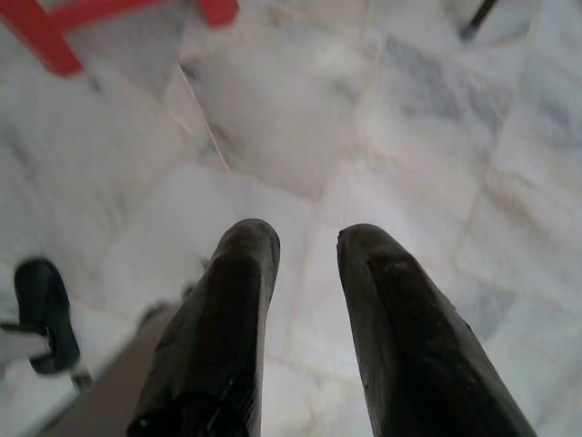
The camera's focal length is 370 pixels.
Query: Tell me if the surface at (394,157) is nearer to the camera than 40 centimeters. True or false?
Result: false
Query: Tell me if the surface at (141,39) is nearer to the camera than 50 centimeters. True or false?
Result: false
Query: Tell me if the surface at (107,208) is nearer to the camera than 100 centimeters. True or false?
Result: true
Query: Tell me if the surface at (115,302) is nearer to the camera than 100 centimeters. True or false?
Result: true
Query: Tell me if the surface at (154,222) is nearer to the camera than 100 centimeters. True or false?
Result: true
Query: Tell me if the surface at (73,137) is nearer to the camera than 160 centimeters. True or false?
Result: true
